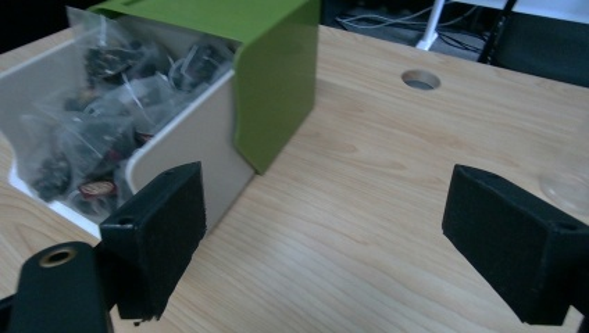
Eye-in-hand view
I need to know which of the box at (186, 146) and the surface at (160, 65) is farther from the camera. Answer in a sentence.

Of the box at (186, 146) and the surface at (160, 65), the camera is farther from the surface at (160, 65).

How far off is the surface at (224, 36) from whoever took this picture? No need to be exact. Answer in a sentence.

Measured from the camera, the surface at (224, 36) is 20 cm away.

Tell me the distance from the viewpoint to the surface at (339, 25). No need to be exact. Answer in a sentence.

The camera is separated from the surface at (339, 25) by 189 cm.

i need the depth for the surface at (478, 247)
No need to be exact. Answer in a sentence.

The surface at (478, 247) lies at roughly 8 cm from the camera.

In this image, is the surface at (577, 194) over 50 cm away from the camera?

nope

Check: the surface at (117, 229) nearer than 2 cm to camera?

nope

